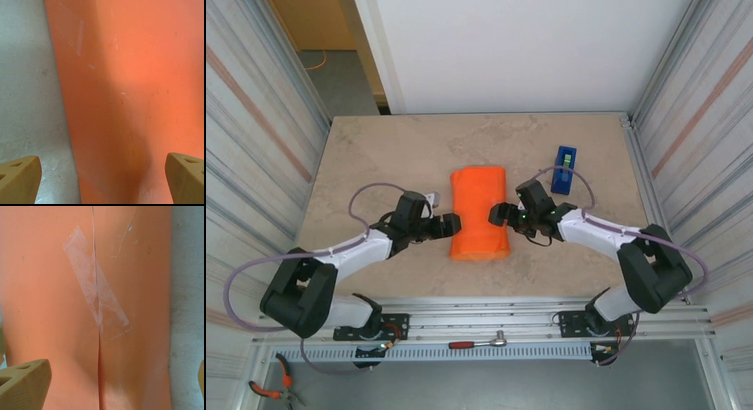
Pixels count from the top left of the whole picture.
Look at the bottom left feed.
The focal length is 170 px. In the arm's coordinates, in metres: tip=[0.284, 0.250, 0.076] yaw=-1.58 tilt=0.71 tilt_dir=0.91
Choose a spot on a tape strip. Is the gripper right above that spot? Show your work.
Tape strip: at (96, 301)
Spot straight below the gripper: (124, 367)
Offset right in the image ≈ -0.011 m
Offset up in the image ≈ 0.037 m
Image right, in the arm's axes = (cos(yaw), sin(yaw)) = (cos(-1.58), sin(-1.58)) = (-0.009, -1.000)
Image up, in the arm's axes = (-sin(yaw), cos(yaw)) = (1.000, -0.009)
Move = offset right × image right + offset up × image up = -0.011 × (-0.009, -1.000) + 0.037 × (1.000, -0.009) = (0.037, 0.011) m
New position = tip + move = (0.284, 0.250) + (0.037, 0.011) = (0.321, 0.261) m
Distance to move = √(0.037² + 0.011²) = 0.039 m
Lined up (within 0.02 m)? 0.039 ≥ 0.02, so no
